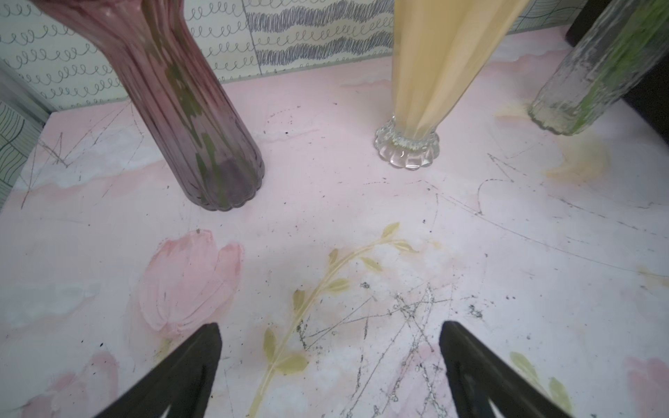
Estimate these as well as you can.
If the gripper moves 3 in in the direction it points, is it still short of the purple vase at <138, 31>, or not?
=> yes
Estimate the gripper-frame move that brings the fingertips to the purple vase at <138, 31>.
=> left by 11.9 cm; up by 11.2 cm; forward by 11.2 cm
